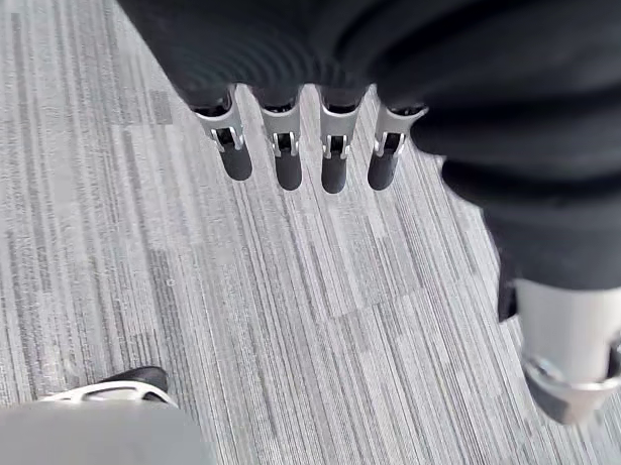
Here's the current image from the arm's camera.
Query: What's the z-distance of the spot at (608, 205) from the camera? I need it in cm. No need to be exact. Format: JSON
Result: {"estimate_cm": 6}
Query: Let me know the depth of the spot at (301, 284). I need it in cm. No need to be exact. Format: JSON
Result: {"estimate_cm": 65}
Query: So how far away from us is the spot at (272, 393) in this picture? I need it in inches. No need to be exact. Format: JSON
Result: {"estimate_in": 22}
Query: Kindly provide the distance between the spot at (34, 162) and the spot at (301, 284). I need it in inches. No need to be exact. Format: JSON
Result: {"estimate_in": 20}
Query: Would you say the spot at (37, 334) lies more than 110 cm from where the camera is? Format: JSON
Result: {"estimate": false}
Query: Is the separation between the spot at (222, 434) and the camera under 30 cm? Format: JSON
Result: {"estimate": false}
